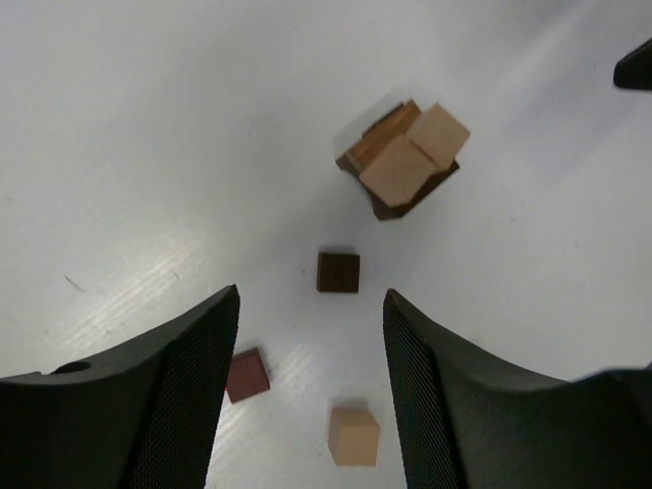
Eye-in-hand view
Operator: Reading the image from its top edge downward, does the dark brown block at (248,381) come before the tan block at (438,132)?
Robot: No
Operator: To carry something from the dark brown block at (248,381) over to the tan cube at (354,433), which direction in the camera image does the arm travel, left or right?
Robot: Right
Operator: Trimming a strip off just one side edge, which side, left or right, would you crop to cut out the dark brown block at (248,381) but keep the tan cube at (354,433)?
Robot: Left
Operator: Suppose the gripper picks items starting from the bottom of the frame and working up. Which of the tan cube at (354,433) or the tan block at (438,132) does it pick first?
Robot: The tan cube
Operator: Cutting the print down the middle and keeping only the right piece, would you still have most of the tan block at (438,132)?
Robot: Yes
